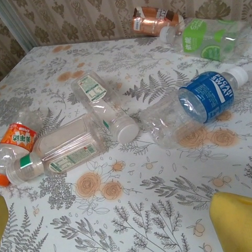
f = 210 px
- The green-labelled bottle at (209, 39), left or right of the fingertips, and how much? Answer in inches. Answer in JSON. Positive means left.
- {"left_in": -7.0}
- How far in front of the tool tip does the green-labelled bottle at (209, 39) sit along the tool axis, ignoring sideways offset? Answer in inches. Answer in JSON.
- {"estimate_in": 12.1}
